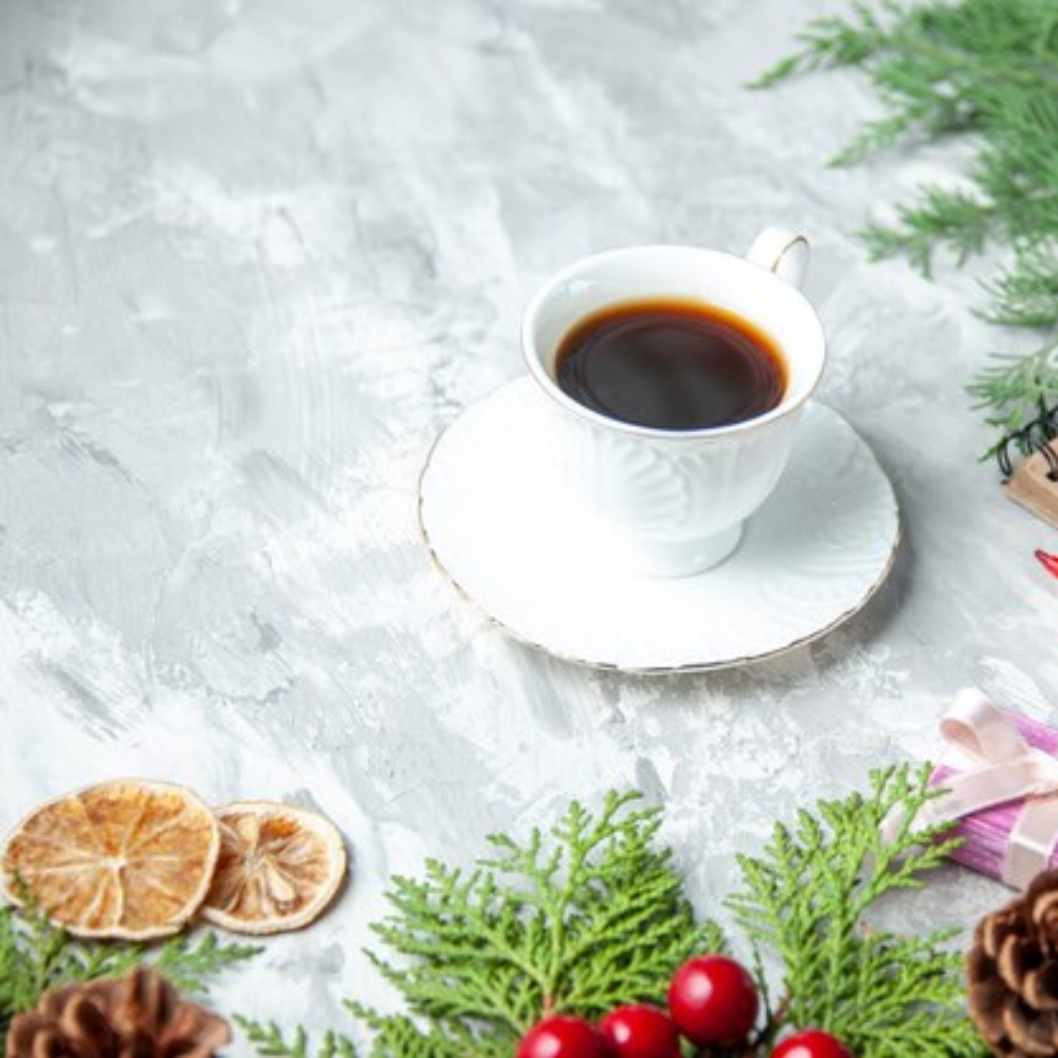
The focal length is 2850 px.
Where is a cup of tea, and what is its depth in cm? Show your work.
Position in the image: (673, 391)
Opposite edges: (633, 569), (709, 249)
Size in the image = √((709 - 633)² + (569 - 249)²) = 329 px
Actual size ≈ 8.7 cm
Depth = focal length · actual size / size in the image = 2850 · 8.7 / 329 = 75.4 cm
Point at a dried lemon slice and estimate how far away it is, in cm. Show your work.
Position in the image: (272, 868)
Opposite edges: (211, 922), (328, 820)
Size in the image = √((328 - 211)² + (922 - 820)²) = 155 px
Actual size ≈ 3.7 cm
Depth = focal length · actual size / size in the image = 2850 · 3.7 / 155 = 68.0 cm
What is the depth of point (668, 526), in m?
0.74
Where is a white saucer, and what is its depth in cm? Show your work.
Position in the image: (643, 612)
Opposite edges: (419, 526), (886, 567)
Size in the image = √((886 - 419)² + (567 - 526)²) = 469 px
Actual size ≈ 12.5 cm
Depth = focal length · actual size / size in the image = 2850 · 12.5 / 469 = 76.0 cm
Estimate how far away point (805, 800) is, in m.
0.72
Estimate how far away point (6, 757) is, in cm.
70.1
